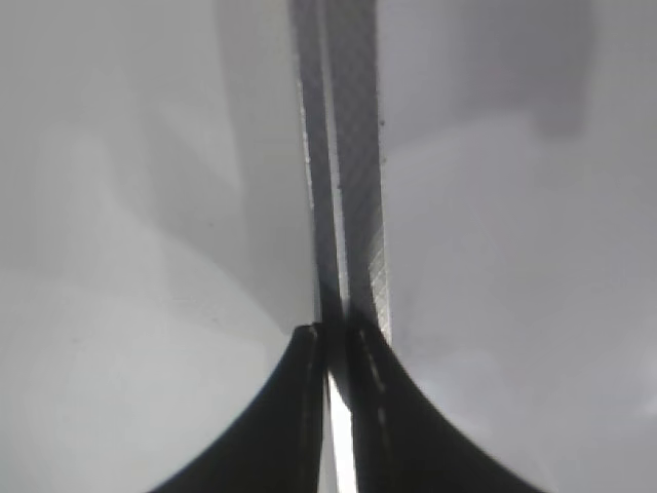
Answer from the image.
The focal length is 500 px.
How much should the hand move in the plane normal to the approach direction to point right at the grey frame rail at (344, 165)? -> Move 0.1 inches right and 1.7 inches up.
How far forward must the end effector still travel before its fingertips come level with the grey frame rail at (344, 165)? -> Close to 0.6 inches.
